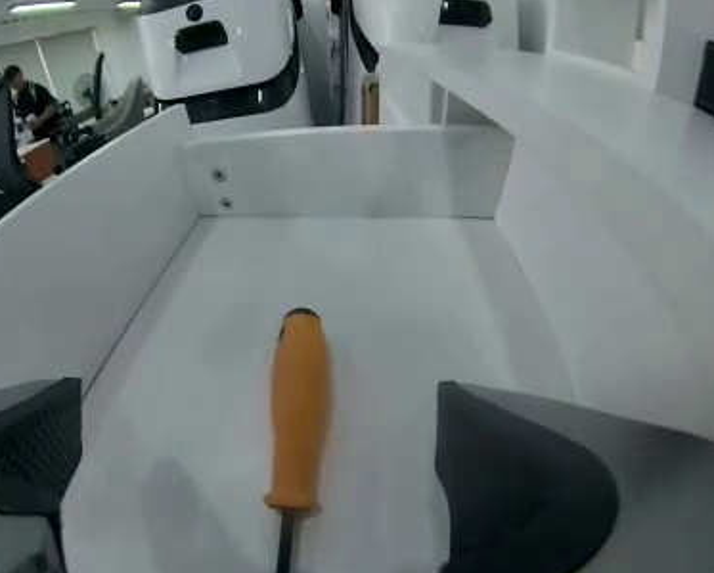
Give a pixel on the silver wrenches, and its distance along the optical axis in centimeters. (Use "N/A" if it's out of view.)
N/A
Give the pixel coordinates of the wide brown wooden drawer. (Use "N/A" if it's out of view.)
N/A
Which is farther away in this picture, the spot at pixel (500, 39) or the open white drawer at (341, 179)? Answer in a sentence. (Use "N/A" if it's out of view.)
The spot at pixel (500, 39) sits farther back.
